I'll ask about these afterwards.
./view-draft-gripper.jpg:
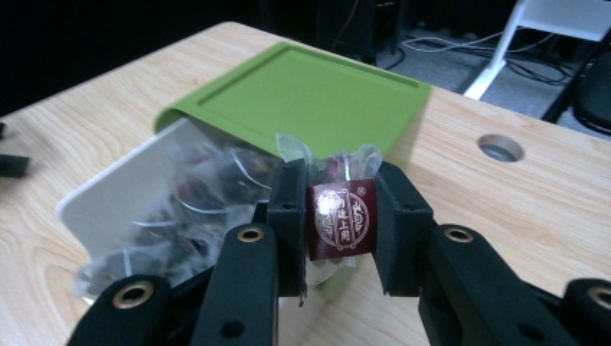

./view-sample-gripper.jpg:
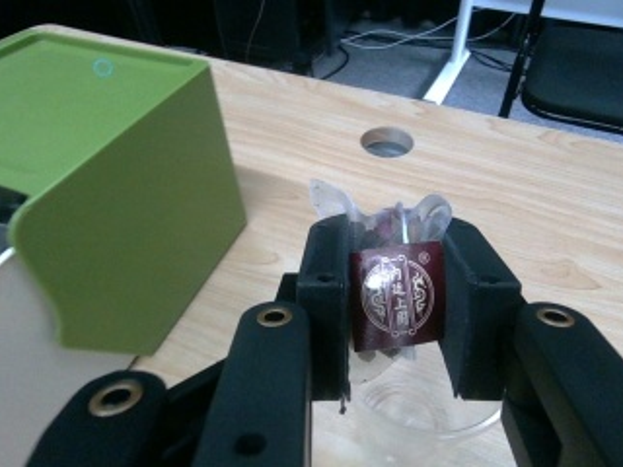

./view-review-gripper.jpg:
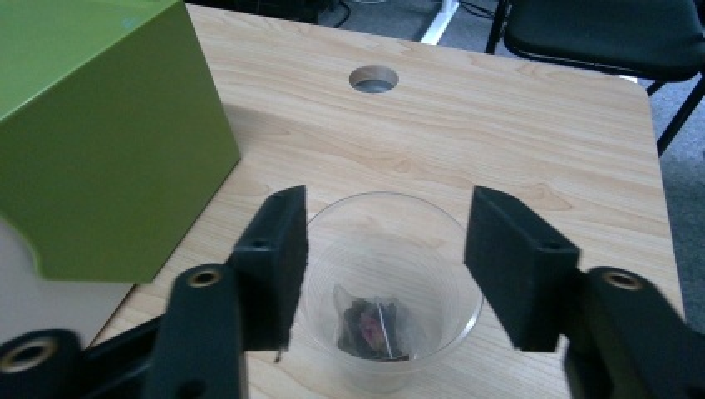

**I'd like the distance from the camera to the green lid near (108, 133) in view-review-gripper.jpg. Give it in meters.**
0.18

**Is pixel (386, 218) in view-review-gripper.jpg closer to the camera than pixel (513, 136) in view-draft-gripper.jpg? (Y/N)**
Y.

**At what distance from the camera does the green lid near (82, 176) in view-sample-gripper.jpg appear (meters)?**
0.18

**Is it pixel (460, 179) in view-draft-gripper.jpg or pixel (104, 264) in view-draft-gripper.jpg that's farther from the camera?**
pixel (460, 179) in view-draft-gripper.jpg

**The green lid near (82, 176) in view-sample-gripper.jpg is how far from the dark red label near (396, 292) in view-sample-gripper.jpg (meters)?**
0.15

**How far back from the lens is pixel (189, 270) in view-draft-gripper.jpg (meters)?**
0.18

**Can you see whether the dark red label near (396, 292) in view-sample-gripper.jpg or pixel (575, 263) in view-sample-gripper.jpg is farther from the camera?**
pixel (575, 263) in view-sample-gripper.jpg

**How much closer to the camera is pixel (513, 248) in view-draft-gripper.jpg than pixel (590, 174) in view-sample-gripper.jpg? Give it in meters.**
0.08

